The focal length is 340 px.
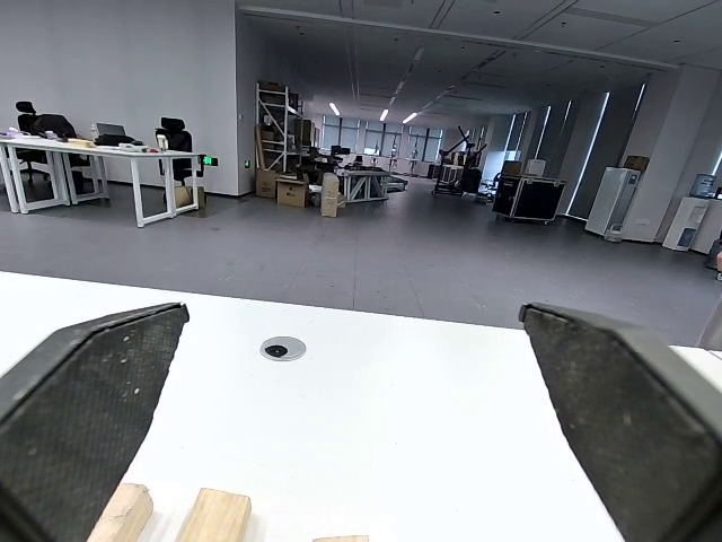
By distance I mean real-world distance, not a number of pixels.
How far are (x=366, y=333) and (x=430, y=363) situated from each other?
3.94 inches

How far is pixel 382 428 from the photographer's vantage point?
332 mm

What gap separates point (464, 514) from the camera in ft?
0.849

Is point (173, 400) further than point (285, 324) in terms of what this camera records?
No

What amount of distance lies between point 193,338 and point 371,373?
0.232 metres

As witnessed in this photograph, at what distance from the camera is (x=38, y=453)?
0.056 metres

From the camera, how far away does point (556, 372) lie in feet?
0.272

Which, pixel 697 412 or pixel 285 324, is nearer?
pixel 697 412

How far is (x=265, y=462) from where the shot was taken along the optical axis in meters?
0.285

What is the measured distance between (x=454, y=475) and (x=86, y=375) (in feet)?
0.972

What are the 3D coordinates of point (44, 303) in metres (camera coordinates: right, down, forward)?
(-0.438, 0.013, 0.481)

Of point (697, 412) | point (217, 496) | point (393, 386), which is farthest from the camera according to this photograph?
point (393, 386)

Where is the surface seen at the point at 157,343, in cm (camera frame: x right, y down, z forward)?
(-5.0, 1.2, 8.6)

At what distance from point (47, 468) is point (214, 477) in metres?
0.242

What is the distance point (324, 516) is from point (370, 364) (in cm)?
19.6

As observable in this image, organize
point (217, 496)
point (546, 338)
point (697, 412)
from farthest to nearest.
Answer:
point (217, 496) > point (546, 338) > point (697, 412)

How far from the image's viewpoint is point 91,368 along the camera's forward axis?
6.3cm

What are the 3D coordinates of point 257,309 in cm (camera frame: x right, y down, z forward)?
(-15.0, 2.4, 51.9)

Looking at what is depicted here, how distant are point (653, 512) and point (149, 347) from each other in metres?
0.114

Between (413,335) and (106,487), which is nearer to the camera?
(106,487)

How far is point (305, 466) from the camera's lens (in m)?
0.284

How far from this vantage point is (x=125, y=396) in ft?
0.242

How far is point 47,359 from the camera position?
0.193ft
